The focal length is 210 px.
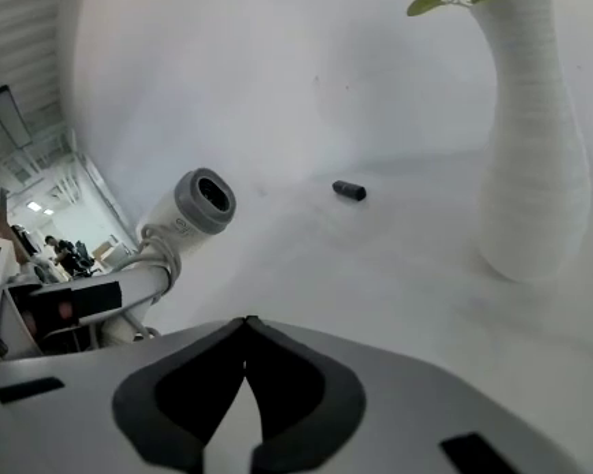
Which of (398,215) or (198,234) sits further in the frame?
(398,215)

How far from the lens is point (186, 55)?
403mm

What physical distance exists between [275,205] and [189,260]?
230 mm

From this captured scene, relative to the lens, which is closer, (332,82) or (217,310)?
(217,310)

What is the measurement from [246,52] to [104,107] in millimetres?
1149

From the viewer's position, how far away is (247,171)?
2.013 feet

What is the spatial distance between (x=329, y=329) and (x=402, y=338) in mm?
61

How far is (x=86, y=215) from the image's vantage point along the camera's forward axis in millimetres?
2905

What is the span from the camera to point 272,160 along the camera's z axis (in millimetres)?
544

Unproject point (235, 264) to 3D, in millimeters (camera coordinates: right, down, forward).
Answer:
(-98, 46, 328)

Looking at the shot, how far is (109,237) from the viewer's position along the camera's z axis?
323.6 centimetres

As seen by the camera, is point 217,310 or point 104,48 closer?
point 217,310

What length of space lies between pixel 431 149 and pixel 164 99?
82.2 cm

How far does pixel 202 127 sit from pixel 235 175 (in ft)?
0.648

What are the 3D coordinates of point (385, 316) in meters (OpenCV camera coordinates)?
(0.079, 0.068, 0.175)

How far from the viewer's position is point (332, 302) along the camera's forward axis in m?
0.207

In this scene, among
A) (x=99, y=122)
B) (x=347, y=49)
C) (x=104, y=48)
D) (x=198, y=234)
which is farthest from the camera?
(x=99, y=122)

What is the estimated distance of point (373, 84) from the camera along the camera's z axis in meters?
0.326

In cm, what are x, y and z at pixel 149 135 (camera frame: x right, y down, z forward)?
(-66.5, -47.2, 72.6)

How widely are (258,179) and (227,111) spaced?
8.88 inches

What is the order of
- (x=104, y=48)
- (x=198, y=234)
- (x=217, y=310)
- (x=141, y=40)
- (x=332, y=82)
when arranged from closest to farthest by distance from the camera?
1. (x=198, y=234)
2. (x=217, y=310)
3. (x=332, y=82)
4. (x=141, y=40)
5. (x=104, y=48)

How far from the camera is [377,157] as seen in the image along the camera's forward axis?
419mm

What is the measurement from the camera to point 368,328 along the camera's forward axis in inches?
6.79
